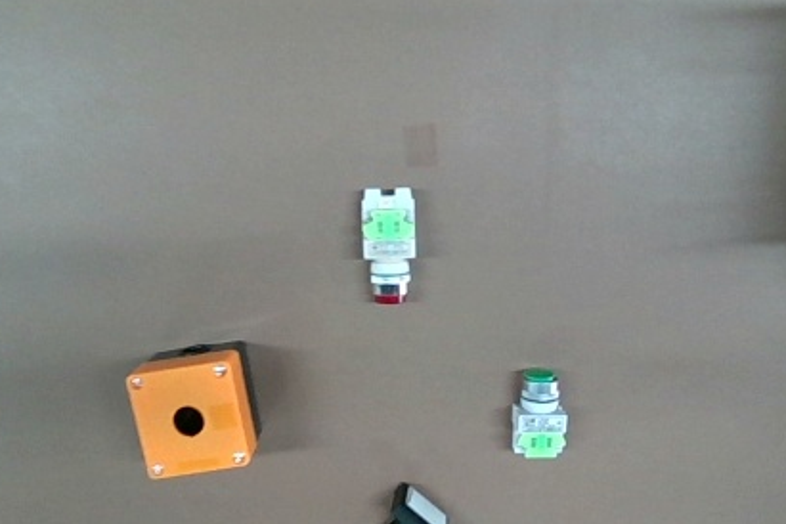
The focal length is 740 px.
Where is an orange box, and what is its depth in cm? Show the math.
Location: (194, 394)
Endpoints: (135, 419), (254, 400)
Size in pixels = √((254 − 135)² + (419 − 400)²) = 121 px
Physical size ≈ 8.2 cm
Distance = focal length × physical size ÷ size in pixels = 740 × 8.2 ÷ 121 = 50.1 cm
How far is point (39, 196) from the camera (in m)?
0.533
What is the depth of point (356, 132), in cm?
53.3
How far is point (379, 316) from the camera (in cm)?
56.3
